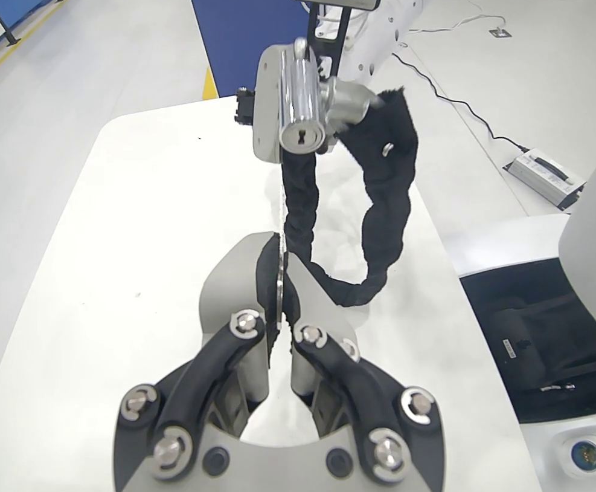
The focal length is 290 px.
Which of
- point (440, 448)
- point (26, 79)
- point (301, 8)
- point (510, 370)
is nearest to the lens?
point (440, 448)

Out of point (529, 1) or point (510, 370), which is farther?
point (529, 1)

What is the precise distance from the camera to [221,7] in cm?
90.5

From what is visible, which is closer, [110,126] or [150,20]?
[110,126]

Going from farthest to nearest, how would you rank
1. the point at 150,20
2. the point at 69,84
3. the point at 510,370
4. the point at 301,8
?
the point at 150,20 → the point at 69,84 → the point at 301,8 → the point at 510,370

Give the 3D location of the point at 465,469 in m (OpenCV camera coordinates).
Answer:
(0.153, 0.202, 0.249)

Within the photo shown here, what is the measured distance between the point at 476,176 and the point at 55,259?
149.7 centimetres

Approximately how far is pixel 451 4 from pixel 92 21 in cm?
362.9

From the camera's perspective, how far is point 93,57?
241.5 cm

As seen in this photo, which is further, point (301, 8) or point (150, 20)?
point (150, 20)

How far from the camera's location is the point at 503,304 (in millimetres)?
695

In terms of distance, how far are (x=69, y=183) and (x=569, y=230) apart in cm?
198.9

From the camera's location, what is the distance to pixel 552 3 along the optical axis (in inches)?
89.30

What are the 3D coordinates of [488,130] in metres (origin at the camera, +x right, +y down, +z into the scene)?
(0.941, -0.569, 1.465)

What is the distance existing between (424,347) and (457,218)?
103.0 cm

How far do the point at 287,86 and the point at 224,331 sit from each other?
0.10 meters

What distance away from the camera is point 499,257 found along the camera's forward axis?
0.66m

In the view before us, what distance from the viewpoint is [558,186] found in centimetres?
114.2

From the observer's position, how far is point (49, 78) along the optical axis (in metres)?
2.28

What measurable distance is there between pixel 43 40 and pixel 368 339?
452.1 centimetres

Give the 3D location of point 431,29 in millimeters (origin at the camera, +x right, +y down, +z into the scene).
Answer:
(977, -1578, 2142)

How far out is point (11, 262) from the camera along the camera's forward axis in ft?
4.02

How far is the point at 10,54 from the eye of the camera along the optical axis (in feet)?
9.08
